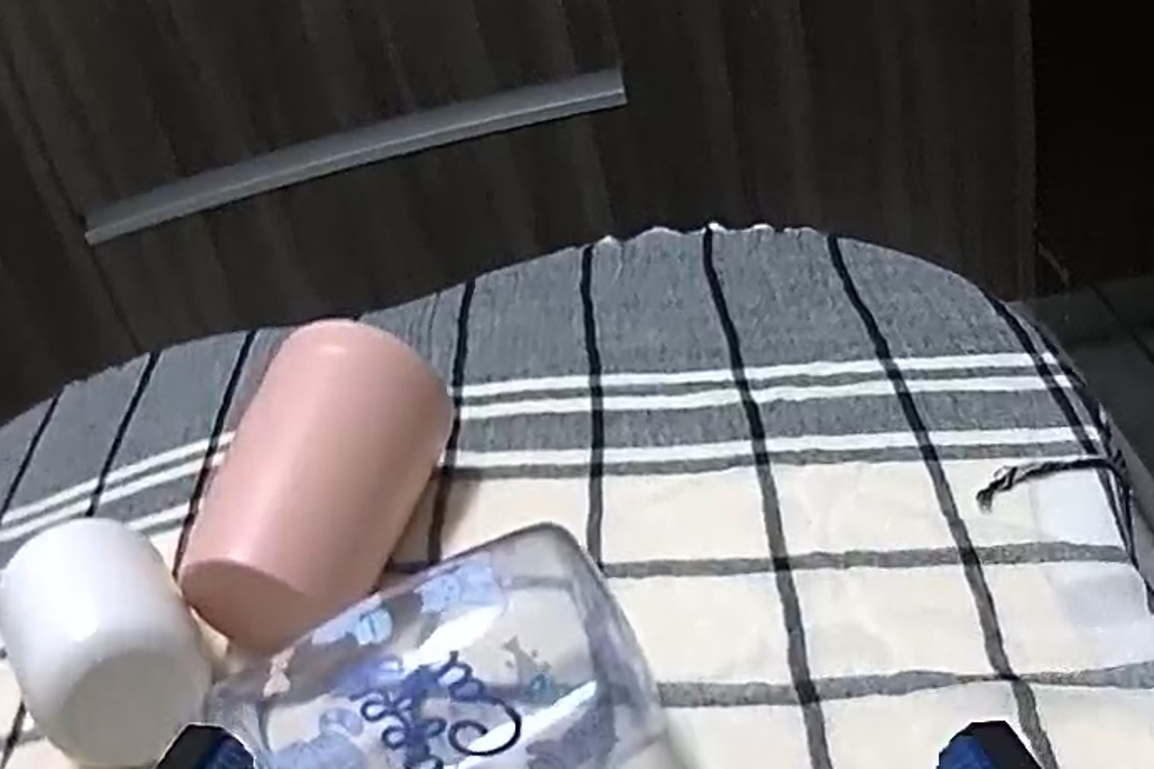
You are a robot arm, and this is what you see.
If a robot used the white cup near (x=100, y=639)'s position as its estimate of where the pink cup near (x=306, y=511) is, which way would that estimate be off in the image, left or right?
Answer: left
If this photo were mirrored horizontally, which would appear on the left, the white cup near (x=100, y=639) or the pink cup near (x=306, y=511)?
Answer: the pink cup
